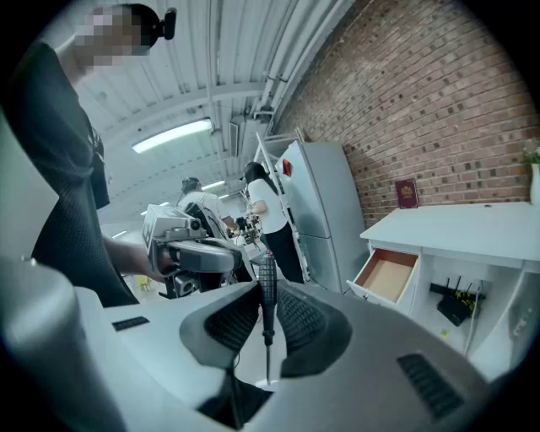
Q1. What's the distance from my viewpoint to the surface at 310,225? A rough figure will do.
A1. ~118 cm

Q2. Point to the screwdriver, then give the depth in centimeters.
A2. 266,292, 11 cm

